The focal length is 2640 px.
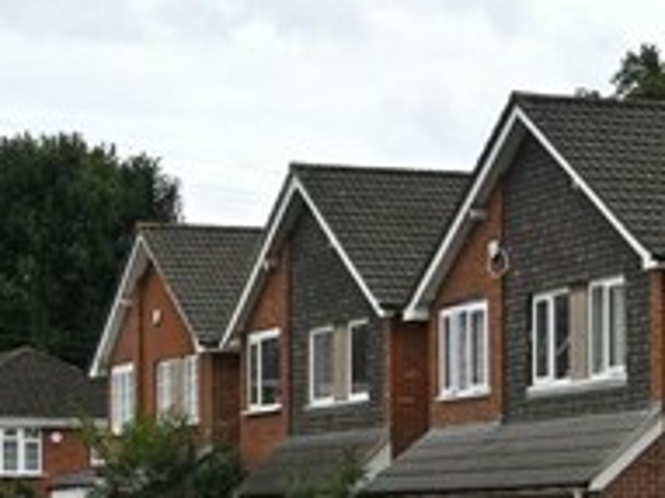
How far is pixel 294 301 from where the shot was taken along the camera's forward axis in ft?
154

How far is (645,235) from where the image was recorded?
34.1 meters

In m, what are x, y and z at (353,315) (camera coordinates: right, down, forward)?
(0.35, 1.11, 44.27)

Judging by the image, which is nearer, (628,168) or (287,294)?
(628,168)

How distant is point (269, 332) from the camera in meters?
48.4

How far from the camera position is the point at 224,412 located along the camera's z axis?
5139 centimetres

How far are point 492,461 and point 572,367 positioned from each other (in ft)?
5.70

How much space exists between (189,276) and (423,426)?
42.2ft

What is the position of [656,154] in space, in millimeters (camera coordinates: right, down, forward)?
(4507, -1315, 36684)

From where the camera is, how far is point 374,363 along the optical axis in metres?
43.4

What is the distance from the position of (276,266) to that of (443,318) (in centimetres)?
764

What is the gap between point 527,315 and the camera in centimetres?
3775

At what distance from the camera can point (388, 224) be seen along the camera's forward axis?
45.0m

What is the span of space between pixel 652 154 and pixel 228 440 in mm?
15786

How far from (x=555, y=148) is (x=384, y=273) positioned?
7.43m

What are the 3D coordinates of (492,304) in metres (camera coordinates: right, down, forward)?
(2.35, 0.81, 38.76)

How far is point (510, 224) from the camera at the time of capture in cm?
3821

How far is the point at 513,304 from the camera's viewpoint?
38.1 metres

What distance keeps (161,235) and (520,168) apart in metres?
18.6
